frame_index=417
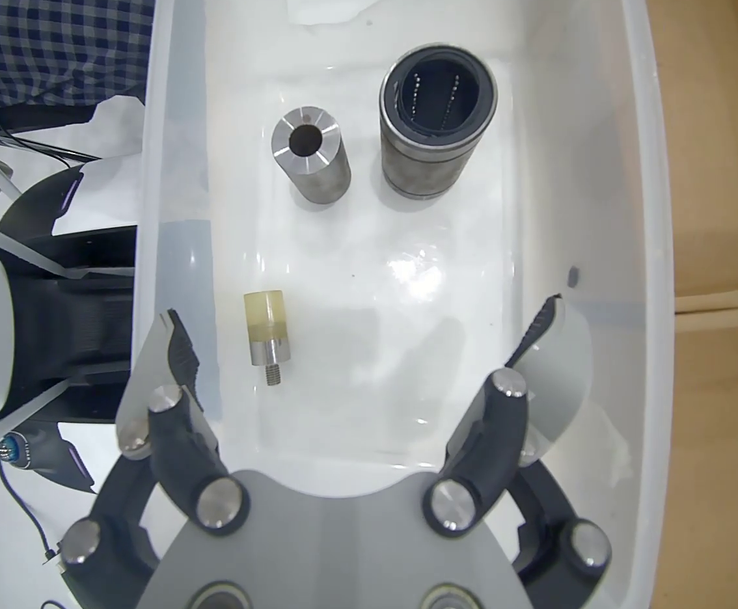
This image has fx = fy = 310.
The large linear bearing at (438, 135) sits 5.2 inches from the camera.
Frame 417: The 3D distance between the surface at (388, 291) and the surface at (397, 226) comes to 1.7 inches.
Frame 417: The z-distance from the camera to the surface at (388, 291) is 8.0 inches.
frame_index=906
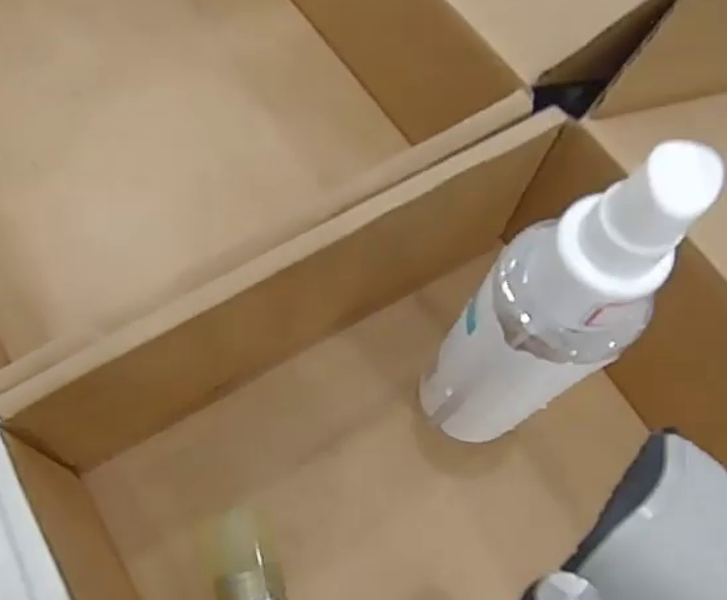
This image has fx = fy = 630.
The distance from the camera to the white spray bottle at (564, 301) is 6.1 inches.
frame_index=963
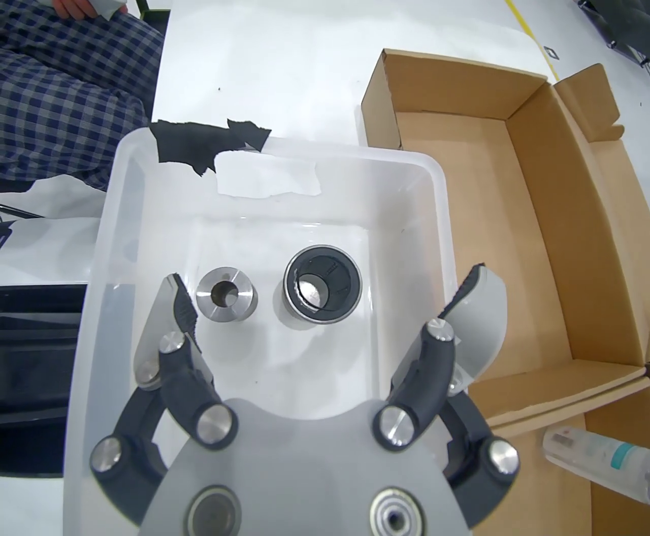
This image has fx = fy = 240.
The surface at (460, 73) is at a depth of 9.4 inches.
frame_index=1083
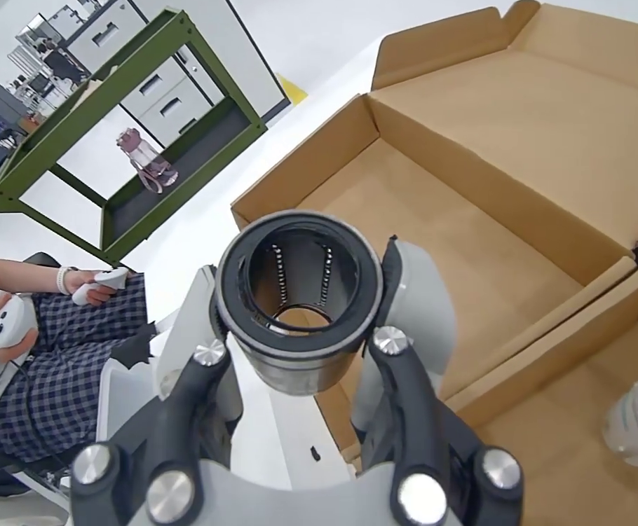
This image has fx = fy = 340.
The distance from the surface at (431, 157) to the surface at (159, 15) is 40.3 inches.
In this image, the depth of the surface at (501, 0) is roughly 57.0 inches.
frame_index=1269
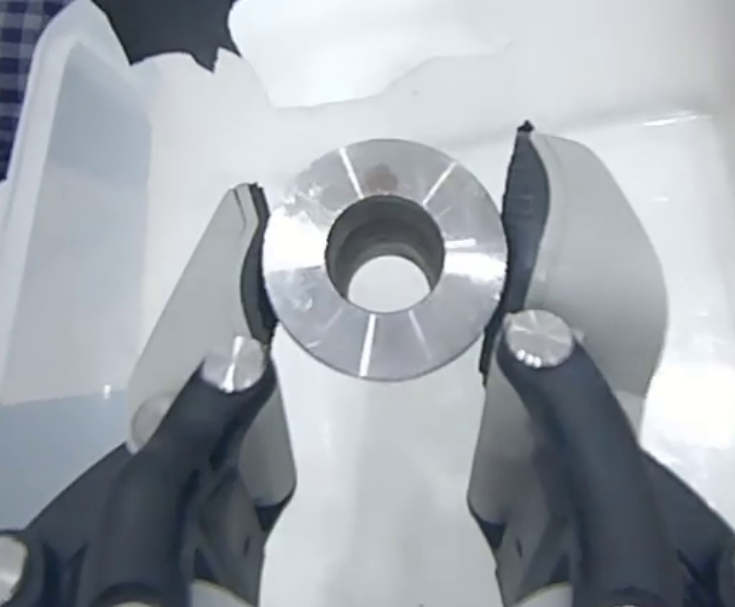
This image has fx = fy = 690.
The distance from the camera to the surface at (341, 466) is 8.8 inches.
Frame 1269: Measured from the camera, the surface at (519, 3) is 6.5 inches away.
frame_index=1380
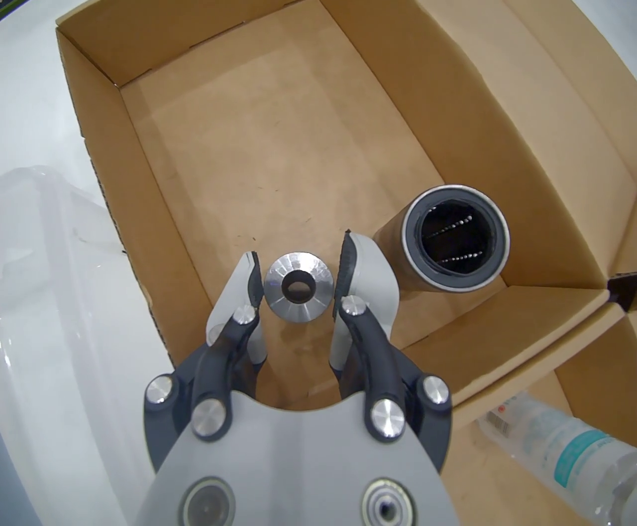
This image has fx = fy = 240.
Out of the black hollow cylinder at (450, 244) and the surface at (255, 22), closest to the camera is the black hollow cylinder at (450, 244).
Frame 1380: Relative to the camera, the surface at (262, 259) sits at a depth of 7.0 inches.
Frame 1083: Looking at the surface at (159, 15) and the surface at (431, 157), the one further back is the surface at (159, 15).
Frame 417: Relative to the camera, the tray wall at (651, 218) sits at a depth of 4.1 inches.
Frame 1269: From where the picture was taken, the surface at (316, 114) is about 8.7 inches away.
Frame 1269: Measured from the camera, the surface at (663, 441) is 7.5 inches away.
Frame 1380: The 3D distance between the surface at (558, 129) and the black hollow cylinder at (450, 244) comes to 4.0 inches.
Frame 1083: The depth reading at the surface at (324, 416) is 9.2 inches.
